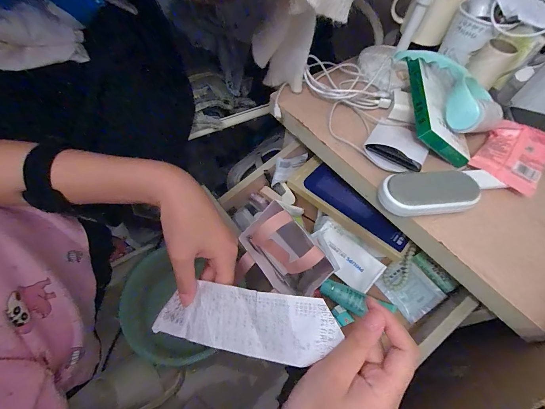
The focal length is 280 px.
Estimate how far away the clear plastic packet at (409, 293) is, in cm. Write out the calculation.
Edge pixels: (389, 265), (429, 311)
Physical span ~ 9.9 cm
Span in the image = sqrt((429 - 389)**2 + (311 - 265)**2) = 61 px
Distance = focal length * physical span / span in the image = 280 * 9.9 / 61 = 45.4 cm
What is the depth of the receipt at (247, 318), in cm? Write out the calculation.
Edge pixels: (165, 305), (342, 340)
Physical span ~ 16.5 cm
Span in the image = sqrt((342 - 165)**2 + (340 - 305)**2) = 180 px
Distance = focal length * physical span / span in the image = 280 * 16.5 / 180 = 25.7 cm
